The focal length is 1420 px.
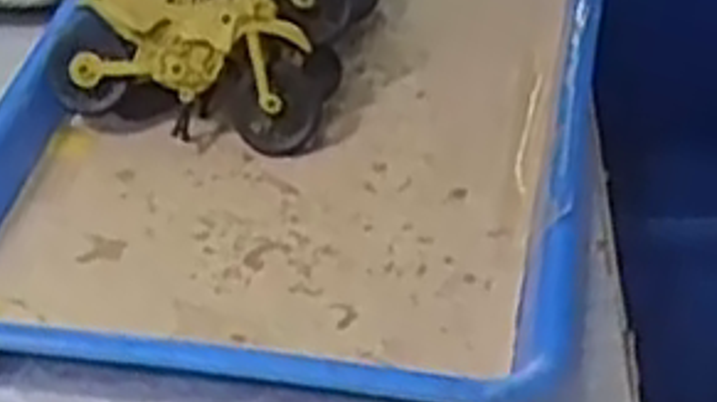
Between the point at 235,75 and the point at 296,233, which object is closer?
the point at 296,233

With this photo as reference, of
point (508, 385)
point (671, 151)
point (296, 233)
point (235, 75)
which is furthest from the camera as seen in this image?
point (671, 151)

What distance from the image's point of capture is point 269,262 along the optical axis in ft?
1.832

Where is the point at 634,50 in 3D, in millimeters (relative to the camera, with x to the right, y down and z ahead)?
(266, -145, 1384)

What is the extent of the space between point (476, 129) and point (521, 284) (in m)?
0.102

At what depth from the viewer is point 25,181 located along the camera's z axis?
59.5 centimetres

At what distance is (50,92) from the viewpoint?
0.621 m

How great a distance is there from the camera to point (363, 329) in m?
0.528

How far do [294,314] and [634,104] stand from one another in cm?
92.5

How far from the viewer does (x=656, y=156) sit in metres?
1.416

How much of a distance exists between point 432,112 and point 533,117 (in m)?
0.046

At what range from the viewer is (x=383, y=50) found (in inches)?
26.50

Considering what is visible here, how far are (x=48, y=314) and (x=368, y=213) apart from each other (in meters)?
0.135

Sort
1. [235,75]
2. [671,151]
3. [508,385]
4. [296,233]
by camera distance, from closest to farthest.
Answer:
[508,385] → [296,233] → [235,75] → [671,151]

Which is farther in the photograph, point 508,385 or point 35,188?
point 35,188

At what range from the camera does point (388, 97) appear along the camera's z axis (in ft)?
2.105

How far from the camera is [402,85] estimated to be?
651 mm

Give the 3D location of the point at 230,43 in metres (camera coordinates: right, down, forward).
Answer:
(-0.054, -0.067, 0.603)

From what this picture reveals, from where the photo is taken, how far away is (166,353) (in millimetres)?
492

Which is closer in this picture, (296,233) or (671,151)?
(296,233)

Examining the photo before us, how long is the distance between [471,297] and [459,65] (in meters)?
0.155

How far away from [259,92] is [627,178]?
33.77 inches

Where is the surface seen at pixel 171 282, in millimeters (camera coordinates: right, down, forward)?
(-73, 32, 554)
